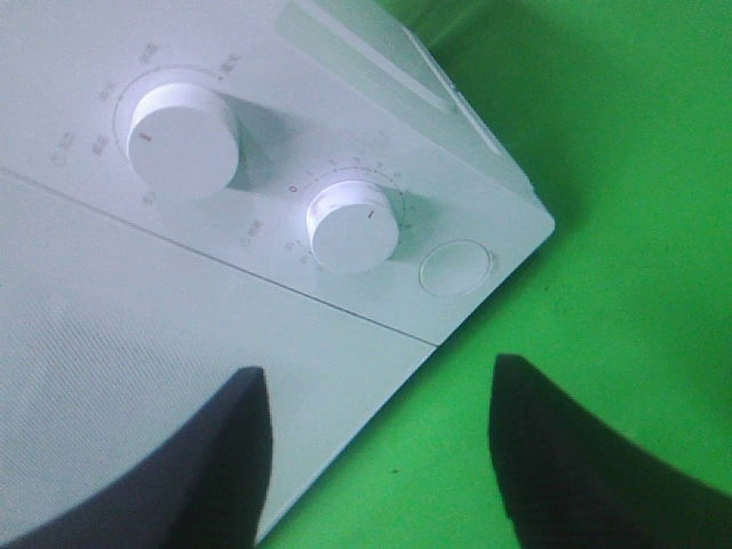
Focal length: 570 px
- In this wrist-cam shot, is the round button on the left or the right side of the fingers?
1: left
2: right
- 2: right
